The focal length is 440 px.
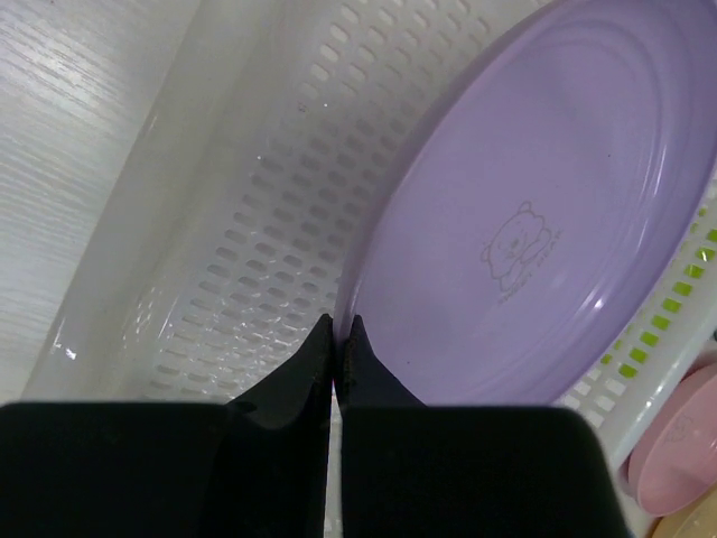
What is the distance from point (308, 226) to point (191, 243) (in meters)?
0.057

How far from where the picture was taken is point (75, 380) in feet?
0.672

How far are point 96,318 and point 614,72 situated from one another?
23.2 centimetres

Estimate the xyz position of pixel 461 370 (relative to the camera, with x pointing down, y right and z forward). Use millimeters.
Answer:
(45, 47, 202)

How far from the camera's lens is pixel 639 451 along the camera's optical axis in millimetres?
476

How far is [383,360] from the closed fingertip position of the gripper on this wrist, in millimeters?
28

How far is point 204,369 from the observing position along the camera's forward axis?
229 millimetres

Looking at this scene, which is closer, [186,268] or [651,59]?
[651,59]

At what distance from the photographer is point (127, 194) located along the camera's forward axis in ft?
0.616

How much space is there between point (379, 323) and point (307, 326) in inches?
3.82

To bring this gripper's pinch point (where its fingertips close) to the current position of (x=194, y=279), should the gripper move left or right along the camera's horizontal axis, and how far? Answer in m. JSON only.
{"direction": "left", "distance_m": 0.072}

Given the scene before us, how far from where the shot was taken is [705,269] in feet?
0.744

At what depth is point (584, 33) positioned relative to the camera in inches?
5.21

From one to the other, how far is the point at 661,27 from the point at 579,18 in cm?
4.1

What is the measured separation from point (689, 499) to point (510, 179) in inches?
23.88

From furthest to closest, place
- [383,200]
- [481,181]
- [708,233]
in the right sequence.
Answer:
1. [708,233]
2. [481,181]
3. [383,200]

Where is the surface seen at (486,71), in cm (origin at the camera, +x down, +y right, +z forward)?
(-5.0, 3.2, 10.8)

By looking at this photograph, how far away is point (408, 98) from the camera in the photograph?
0.731ft

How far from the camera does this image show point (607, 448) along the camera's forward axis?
9.20 inches

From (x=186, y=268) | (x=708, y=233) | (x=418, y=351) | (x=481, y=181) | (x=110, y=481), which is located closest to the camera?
(x=110, y=481)

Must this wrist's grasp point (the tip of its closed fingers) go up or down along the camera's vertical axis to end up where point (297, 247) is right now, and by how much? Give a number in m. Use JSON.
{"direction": "up", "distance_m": 0.030}

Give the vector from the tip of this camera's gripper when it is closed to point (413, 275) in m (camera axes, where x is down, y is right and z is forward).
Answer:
(-0.016, 0.026, 0.007)

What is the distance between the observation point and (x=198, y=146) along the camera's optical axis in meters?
0.192

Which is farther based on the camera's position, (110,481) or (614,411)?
(614,411)

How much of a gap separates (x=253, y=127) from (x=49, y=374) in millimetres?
147

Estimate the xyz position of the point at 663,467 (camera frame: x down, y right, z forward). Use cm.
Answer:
(23.2, 36.3, 51.8)

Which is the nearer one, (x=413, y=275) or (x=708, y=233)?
(x=413, y=275)
